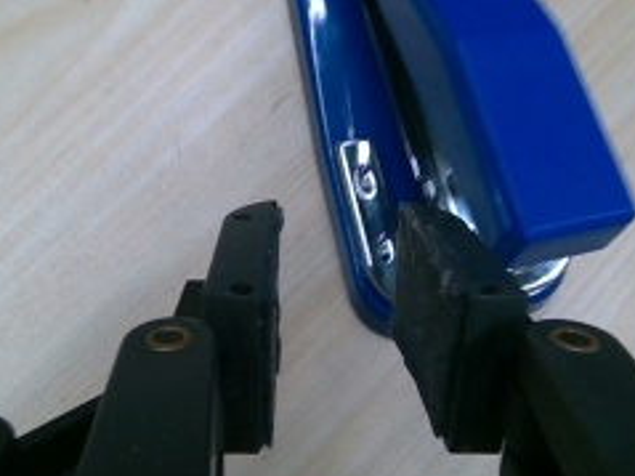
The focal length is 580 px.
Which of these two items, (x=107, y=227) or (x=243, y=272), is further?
(x=107, y=227)

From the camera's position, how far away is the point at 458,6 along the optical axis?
123 millimetres

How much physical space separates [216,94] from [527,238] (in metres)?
0.10

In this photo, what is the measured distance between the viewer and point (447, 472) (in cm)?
14.2

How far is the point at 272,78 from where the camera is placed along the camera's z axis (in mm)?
168

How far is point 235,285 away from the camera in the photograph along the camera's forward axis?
3.23 inches

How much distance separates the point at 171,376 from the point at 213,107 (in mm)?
111

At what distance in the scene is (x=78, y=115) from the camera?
15.9cm

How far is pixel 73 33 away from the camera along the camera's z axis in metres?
0.17

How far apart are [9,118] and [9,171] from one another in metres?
0.02

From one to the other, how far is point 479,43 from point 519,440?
7.8 cm

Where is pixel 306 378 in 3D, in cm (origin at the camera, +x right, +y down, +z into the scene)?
(-0.3, 3.6, 14.5)

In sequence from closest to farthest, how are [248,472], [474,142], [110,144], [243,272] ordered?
[243,272], [474,142], [248,472], [110,144]

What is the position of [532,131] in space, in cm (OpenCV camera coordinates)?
(4.1, -2.0, 11.1)

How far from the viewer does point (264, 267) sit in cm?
8.8

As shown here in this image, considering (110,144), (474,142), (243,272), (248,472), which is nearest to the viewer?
(243,272)

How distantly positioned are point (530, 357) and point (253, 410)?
0.04 meters

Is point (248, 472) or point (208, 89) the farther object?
point (208, 89)

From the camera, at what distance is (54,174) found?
15.4 centimetres

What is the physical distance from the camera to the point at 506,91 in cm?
11.4

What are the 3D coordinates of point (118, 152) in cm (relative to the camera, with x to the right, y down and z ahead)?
(-5.5, -2.3, 15.7)

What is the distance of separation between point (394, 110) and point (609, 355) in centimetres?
10.0

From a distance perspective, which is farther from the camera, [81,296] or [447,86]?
[81,296]
